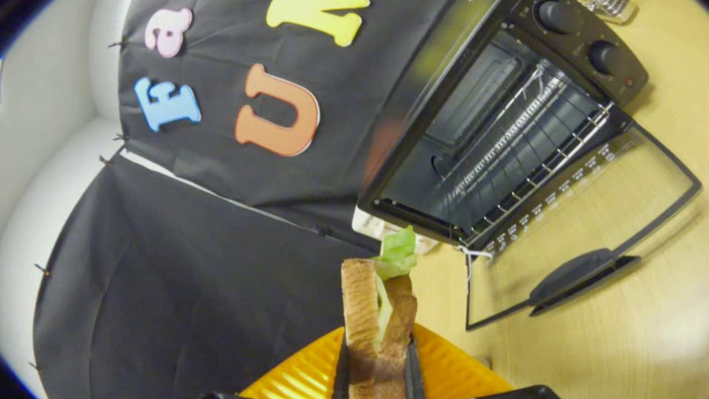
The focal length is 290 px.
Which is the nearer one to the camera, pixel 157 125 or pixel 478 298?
pixel 478 298

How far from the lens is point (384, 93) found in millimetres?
682

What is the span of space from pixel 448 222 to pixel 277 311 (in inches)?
29.82

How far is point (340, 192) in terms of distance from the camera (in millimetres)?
923

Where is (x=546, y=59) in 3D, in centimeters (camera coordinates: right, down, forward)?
(14.8, -13.4, 16.4)

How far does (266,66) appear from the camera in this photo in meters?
0.73

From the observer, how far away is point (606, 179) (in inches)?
7.57

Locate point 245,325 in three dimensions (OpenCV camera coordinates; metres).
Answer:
(-0.361, 0.452, 0.794)

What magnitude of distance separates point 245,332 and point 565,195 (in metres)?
0.93

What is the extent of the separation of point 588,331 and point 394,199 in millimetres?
244

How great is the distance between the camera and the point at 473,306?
1.010 ft

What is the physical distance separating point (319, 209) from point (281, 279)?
1.007 feet

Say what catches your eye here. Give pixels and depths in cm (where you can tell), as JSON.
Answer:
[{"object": "sandwich", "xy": [376, 333], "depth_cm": 11.3}, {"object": "orange plate", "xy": [452, 373], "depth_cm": 8.3}, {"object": "wooden table", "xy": [684, 307]}, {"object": "black toaster oven", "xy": [501, 115]}]

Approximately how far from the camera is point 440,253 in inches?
18.07

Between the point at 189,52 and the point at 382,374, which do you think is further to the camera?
the point at 189,52

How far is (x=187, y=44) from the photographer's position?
2.385ft

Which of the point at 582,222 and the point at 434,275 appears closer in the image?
the point at 582,222

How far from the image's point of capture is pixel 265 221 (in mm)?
1032
